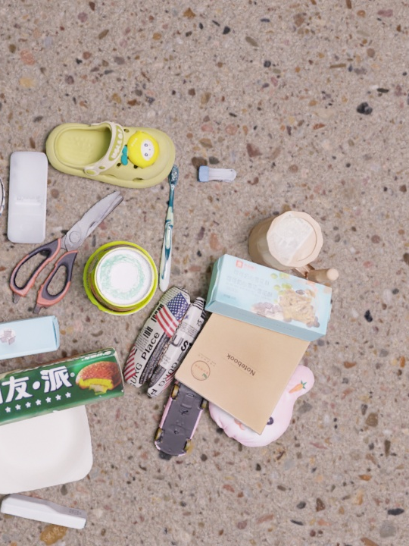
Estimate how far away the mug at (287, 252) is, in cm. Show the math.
Opposite edges: (248, 244), (338, 273)
Real size ≈ 13.6 cm
Size in the image = √((338 - 248)² + (273 - 244)²) = 95 px
Focal length ≈ 690 px
Depth = focal length · real size / size in the image = 690 · 13.6 / 95 = 98.8 cm
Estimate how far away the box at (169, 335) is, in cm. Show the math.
Opposite edges: (187, 293), (134, 387)
Real size ≈ 15.8 cm
Size in the image = √((187 - 134)² + (387 - 293)²) = 108 px
Depth = focal length · real size / size in the image = 690 · 15.8 / 108 = 100.9 cm
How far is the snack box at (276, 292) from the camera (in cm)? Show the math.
Opposite edges: (209, 280), (330, 317)
Real size ≈ 18.1 cm
Size in the image = √((330 - 209)² + (317 - 280)²) = 127 px
Depth = focal length · real size / size in the image = 690 · 18.1 / 127 = 98.3 cm
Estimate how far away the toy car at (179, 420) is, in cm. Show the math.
Opposite edges: (190, 388), (165, 458)
Real size ≈ 10.9 cm
Size in the image = √((190 - 165)² + (458 - 388)²) = 74 px
Depth = focal length · real size / size in the image = 690 · 10.9 / 74 = 101.6 cm
